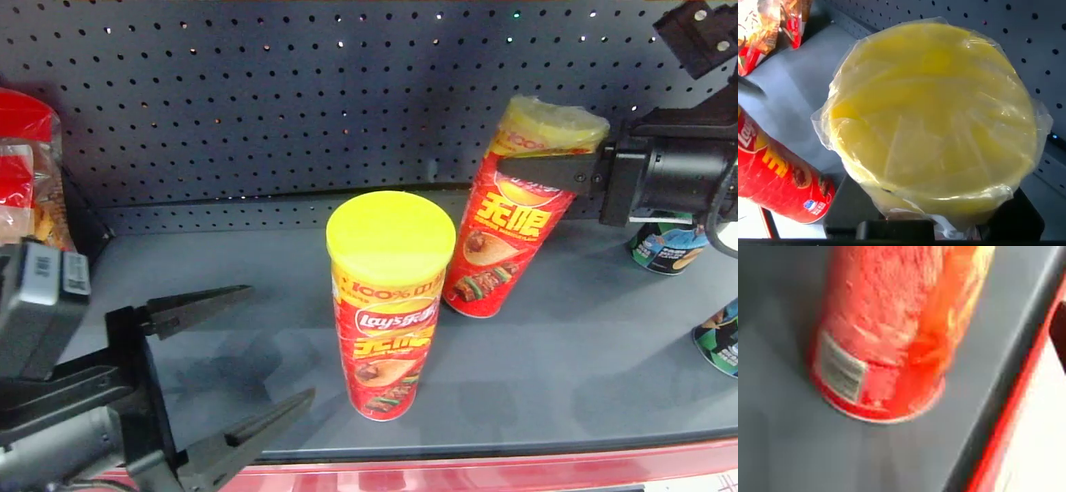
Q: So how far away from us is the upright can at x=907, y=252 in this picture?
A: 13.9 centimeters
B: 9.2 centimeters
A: A: 13.9 centimeters
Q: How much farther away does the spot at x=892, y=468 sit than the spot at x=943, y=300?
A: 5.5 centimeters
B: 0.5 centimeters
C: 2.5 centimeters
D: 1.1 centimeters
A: C: 2.5 centimeters
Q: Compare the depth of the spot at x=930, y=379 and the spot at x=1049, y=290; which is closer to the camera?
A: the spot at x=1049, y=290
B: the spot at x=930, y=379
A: B: the spot at x=930, y=379
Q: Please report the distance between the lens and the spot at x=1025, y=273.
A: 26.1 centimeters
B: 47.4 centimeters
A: A: 26.1 centimeters
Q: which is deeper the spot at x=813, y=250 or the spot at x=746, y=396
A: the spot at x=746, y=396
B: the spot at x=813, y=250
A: B: the spot at x=813, y=250
